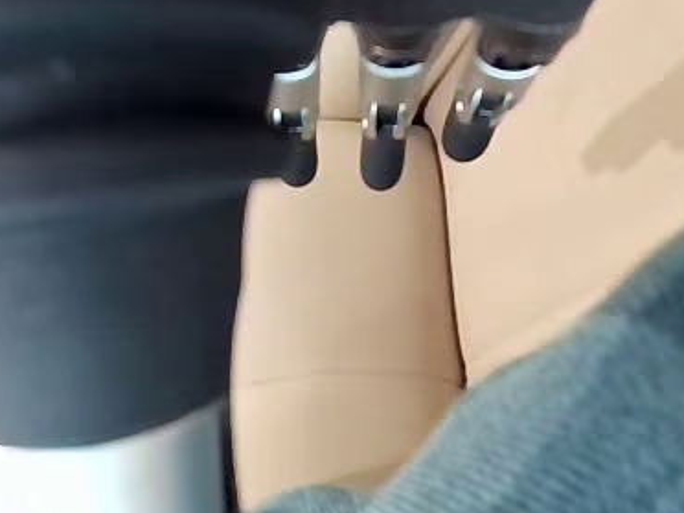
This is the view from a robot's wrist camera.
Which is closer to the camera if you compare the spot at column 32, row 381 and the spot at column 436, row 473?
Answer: The spot at column 32, row 381, by the look of it.
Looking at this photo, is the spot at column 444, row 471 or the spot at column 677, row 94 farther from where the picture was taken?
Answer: the spot at column 677, row 94
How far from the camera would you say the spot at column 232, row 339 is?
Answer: 5.9 cm from the camera.
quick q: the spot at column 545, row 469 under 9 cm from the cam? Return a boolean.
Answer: True
